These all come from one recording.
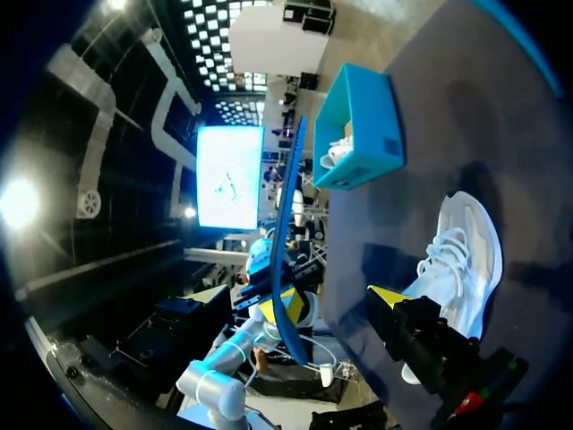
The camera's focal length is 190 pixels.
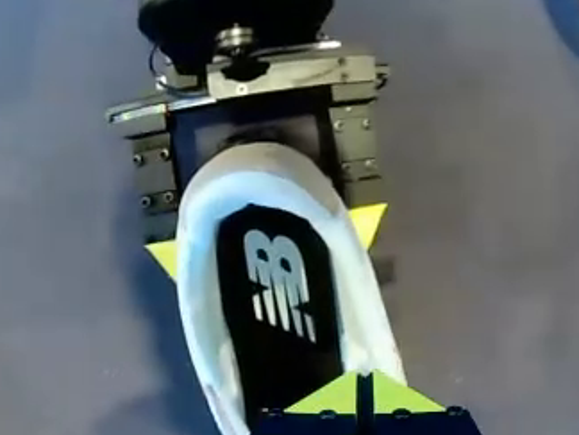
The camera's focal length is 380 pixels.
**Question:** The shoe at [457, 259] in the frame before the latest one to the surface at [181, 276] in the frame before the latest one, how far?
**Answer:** Looks like 7.03m.

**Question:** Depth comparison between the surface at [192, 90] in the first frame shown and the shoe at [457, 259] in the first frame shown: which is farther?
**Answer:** I'd go with the surface at [192, 90] in the first frame shown.

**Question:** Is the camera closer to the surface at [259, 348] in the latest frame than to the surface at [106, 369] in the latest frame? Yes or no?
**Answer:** Yes.

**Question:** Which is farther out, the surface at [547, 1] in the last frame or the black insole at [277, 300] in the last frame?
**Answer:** The surface at [547, 1] in the last frame is deeper.

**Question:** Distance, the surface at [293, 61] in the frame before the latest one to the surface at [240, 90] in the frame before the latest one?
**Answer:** The distance is about 2.31m.

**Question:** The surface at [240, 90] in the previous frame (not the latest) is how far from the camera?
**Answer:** Its depth is about 5.32m.

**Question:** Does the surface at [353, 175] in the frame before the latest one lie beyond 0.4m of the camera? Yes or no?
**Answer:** Yes.

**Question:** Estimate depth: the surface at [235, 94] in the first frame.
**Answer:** Around 5.49m.

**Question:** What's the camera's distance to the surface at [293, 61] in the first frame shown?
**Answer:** Estimated at 4.04m.

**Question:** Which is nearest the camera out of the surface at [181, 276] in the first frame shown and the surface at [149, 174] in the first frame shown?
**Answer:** Going with the surface at [149, 174] in the first frame shown.

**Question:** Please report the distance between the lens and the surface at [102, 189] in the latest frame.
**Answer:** That's 0.23m.

